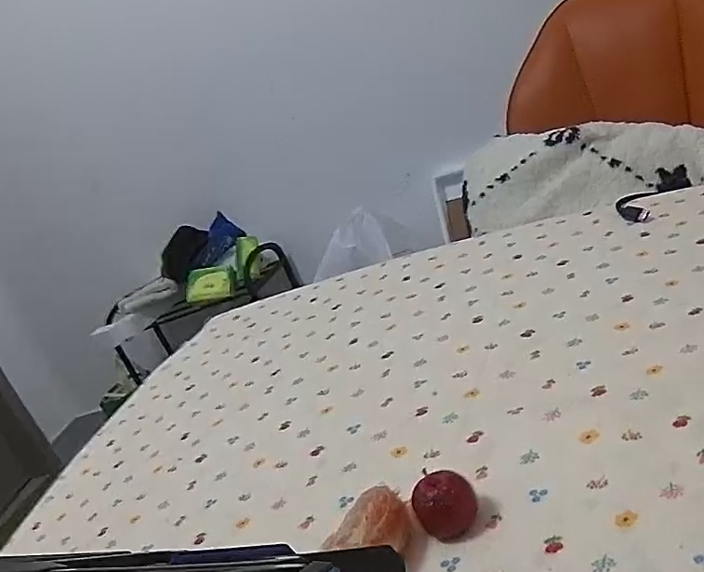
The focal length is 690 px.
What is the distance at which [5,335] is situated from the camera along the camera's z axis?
106.91 inches

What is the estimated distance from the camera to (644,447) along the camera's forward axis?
231 millimetres

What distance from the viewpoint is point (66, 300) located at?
2.498 m

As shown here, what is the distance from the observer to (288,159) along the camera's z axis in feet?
6.320

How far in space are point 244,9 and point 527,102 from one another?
3.755ft

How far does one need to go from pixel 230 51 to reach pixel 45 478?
1.836 metres

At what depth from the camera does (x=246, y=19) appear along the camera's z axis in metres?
1.792

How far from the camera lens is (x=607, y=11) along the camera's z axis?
868 mm

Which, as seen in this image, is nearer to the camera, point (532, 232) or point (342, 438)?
point (342, 438)

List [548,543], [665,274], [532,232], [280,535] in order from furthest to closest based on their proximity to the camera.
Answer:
[532,232], [665,274], [280,535], [548,543]

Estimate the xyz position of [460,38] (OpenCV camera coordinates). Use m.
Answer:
(0.238, -0.614, 1.624)

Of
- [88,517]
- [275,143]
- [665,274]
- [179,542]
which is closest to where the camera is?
[179,542]

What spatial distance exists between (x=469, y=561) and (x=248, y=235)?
1897mm

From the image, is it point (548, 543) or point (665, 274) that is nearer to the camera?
point (548, 543)

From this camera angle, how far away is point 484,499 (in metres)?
0.247

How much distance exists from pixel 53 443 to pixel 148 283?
1033mm

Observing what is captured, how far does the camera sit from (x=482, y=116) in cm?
168.9

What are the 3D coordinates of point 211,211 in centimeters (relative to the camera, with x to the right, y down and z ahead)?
(-43.2, -23.2, 209.0)

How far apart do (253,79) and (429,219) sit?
24.76 inches

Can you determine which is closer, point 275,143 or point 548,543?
point 548,543

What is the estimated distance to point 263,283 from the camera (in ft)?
6.379

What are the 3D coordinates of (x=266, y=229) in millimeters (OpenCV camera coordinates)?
(-256, -170, 2051)

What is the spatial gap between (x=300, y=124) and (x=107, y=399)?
3.774ft
